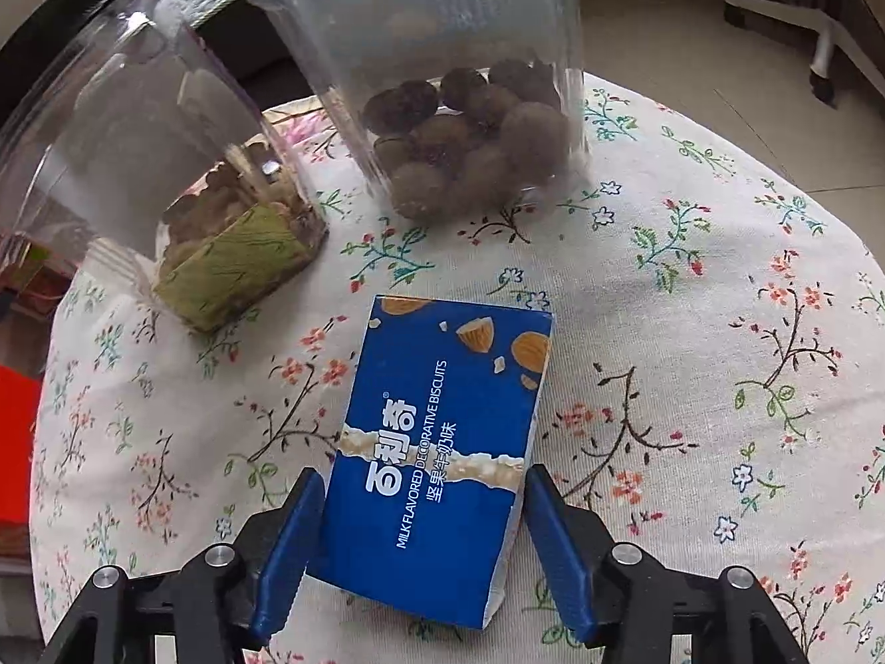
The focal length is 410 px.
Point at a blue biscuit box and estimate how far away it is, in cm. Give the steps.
Position in the image: (419, 521)
Endpoints: (340, 436), (523, 473)
Apparent span = √((523 − 340)² + (473 − 436)²) = 187 px
Actual span ≈ 5.3 cm
Distance = focal length × actual span / apparent span = 410 × 5.3 / 187 = 11.6 cm
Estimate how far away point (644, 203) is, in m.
0.140
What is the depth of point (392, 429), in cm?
11.5
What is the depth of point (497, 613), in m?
0.115
